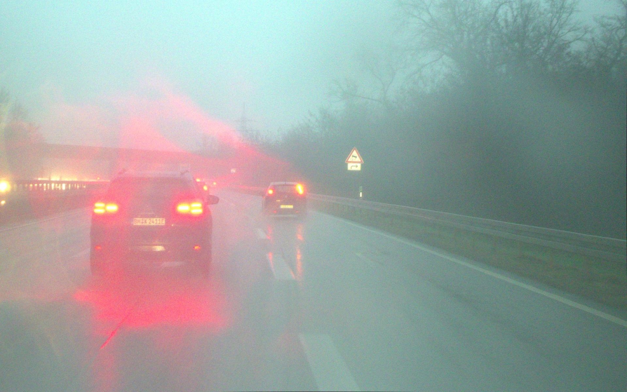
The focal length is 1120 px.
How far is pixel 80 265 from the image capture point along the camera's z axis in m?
15.8

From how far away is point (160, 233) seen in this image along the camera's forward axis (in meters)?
15.8

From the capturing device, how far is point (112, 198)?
1576 centimetres

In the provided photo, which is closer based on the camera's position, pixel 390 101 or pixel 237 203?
pixel 237 203

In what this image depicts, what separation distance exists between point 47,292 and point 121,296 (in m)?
1.02

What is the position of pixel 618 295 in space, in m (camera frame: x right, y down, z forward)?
(4.01, 1.34, 14.63)

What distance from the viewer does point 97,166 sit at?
15743mm

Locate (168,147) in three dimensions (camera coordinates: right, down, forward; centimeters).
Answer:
(-201, -62, 1583)

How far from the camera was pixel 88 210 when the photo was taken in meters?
15.7

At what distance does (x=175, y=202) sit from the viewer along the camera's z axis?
15.9 m

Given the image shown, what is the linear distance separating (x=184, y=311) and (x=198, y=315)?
0.20m

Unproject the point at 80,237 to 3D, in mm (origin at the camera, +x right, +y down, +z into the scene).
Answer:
(-3254, 641, 15772)

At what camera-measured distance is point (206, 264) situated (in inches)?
631

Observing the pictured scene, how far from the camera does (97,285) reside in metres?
15.9

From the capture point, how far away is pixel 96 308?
51.5 feet

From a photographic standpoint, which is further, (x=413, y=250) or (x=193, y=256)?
(x=413, y=250)

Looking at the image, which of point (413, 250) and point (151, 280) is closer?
point (151, 280)

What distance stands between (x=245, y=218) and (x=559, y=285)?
4709 millimetres

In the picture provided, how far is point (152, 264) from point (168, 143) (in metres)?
1.71

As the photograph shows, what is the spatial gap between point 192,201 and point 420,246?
3500cm

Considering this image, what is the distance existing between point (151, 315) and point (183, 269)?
0.79 metres
